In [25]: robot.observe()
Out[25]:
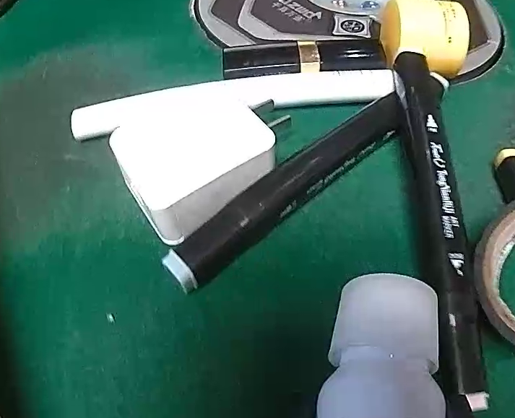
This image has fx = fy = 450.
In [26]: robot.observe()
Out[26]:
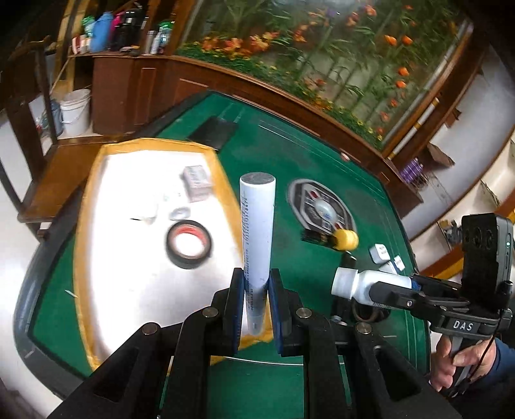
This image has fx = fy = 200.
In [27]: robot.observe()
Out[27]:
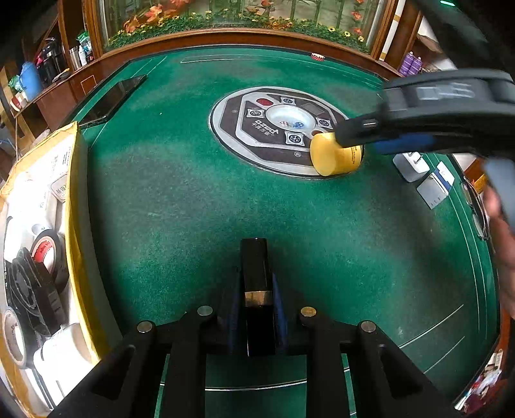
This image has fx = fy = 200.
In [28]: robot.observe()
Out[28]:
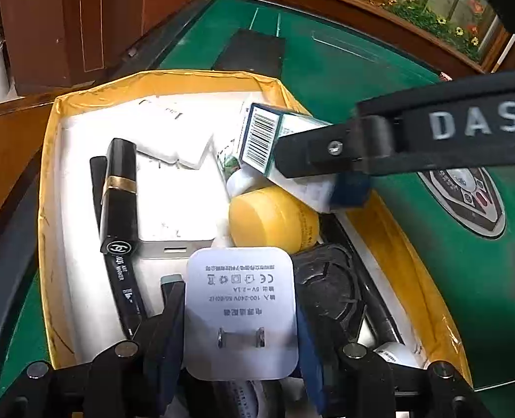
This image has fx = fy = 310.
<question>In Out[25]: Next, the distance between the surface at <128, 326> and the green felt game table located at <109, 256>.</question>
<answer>~2.9 cm</answer>
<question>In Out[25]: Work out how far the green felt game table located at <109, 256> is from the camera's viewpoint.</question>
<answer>~15.8 cm</answer>
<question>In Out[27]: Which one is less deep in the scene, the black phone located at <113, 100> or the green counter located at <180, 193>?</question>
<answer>the green counter</answer>
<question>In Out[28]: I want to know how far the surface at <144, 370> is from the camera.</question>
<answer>~6.8 cm</answer>
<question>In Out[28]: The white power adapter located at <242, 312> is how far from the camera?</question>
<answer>~10.1 cm</answer>
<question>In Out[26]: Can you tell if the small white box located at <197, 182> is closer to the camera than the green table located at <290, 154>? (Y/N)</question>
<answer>Y</answer>
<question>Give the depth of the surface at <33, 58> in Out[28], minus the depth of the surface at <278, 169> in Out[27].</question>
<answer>88.7 cm</answer>
